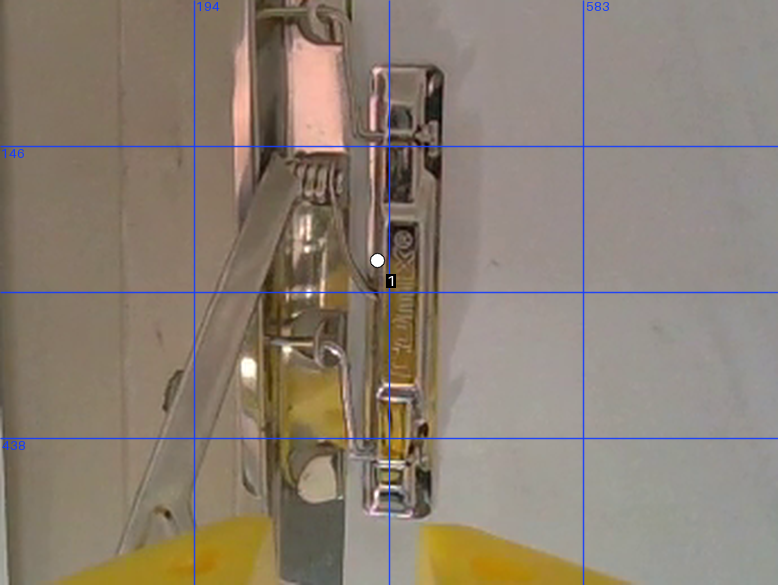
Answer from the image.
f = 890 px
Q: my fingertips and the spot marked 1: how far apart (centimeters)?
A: 5 cm.
